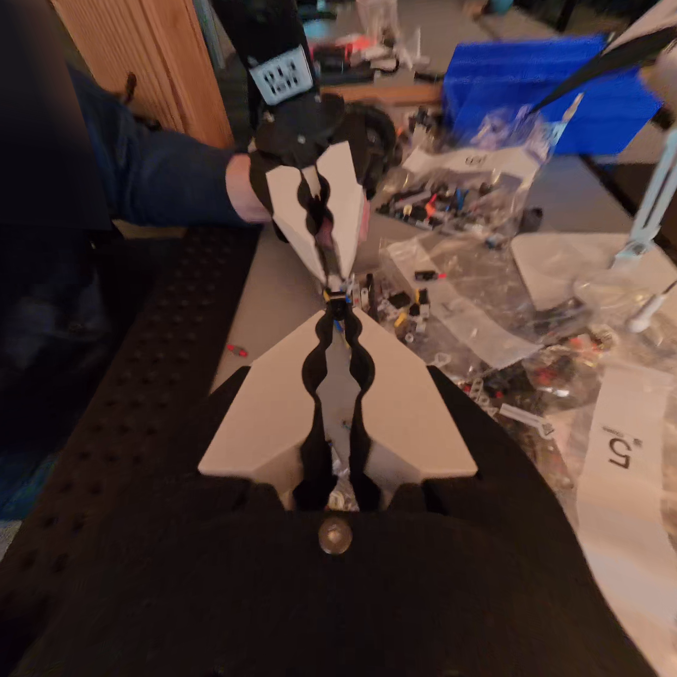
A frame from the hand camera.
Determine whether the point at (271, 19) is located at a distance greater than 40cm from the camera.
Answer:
No
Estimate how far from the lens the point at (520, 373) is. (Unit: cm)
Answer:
About 24.1cm
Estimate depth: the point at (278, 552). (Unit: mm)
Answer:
About 47mm
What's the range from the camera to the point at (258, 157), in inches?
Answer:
About 8.6in
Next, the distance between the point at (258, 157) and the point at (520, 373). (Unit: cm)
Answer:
About 27.5cm
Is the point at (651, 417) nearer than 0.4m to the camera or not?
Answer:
Yes
